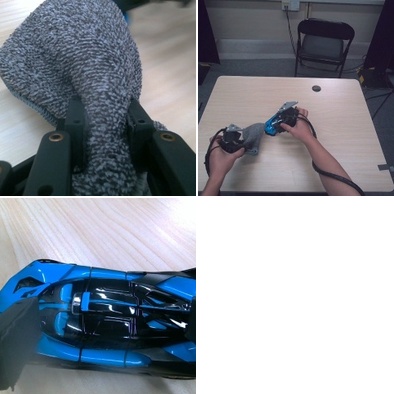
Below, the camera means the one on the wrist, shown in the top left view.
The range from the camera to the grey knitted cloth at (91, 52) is 90 millimeters.
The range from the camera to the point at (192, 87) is 205 millimeters.
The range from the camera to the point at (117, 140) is 79 millimeters.
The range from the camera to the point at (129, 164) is 77 millimeters.
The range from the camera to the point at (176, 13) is 247 millimeters.
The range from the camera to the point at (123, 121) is 83 millimeters.
